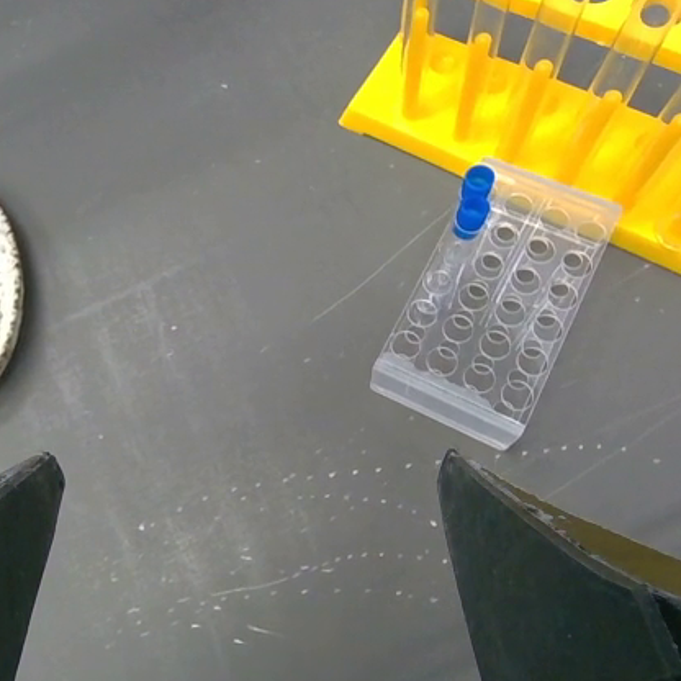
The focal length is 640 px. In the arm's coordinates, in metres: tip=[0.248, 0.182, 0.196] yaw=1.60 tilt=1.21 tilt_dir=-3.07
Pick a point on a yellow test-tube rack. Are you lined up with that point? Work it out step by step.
Yellow test-tube rack: pixel (441, 99)
Where the gripper would land, going straight down: (285, 546)
Gap right in the picture ≈ 0.093 m
Gap up in the picture ≈ 0.253 m
Picture right, in the arm's axes = (cos(yaw), sin(yaw)) = (cos(1.60), sin(1.60)) = (-0.029, 1.000)
Picture up, in the arm's axes = (-sin(yaw), cos(yaw)) = (-1.000, -0.029)
Move = gap right × picture right + gap up × picture up = 0.093 × (-0.029, 1.000) + 0.253 × (-1.000, -0.029) = (-0.256, 0.086) m
New position = tip + move = (0.248, 0.182) + (-0.256, 0.086) = (-0.008, 0.268) m
Distance to move = √((-0.256)² + 0.086²) = 0.270 m
Lined up (within 0.02 m)? 0.270 ≥ 0.02, so no
